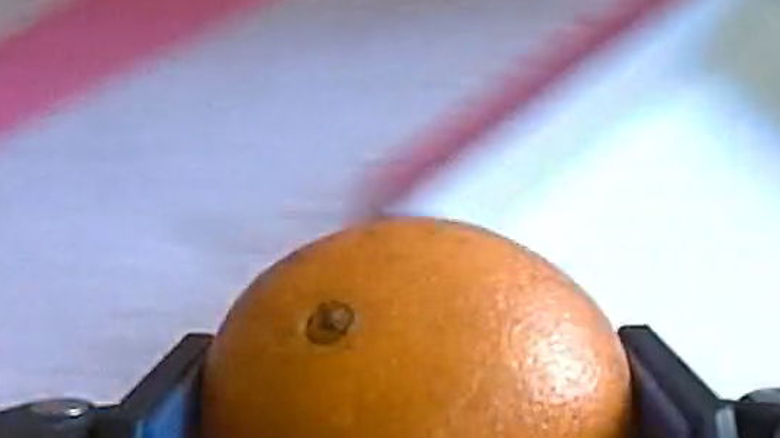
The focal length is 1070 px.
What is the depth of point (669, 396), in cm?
11.4
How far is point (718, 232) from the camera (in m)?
0.320
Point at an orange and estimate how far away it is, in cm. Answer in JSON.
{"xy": [415, 398], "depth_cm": 10.8}
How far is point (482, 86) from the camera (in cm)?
35.6
